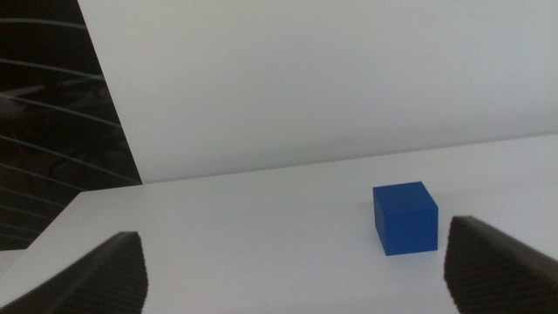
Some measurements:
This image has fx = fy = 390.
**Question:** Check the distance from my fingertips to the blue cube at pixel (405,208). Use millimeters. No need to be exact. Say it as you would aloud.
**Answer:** Two hundred seventy-seven millimetres.

